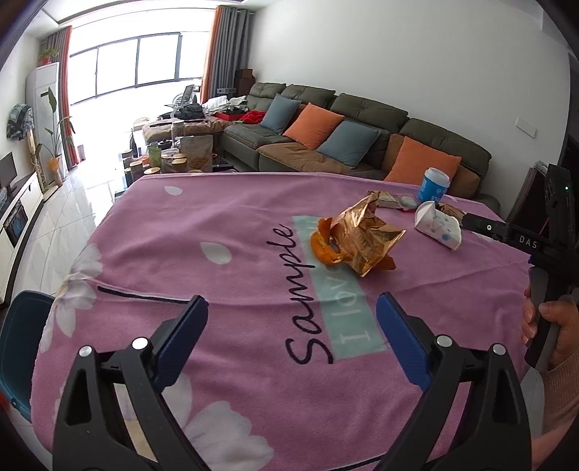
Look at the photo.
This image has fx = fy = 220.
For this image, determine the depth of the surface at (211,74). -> 2.66 m
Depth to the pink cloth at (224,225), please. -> 0.26 m
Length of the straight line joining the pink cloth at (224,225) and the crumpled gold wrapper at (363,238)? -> 0.16 m
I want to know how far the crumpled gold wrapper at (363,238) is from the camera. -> 0.22 m
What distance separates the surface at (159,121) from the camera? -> 2.10 m
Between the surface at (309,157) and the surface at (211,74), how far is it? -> 2.66 m
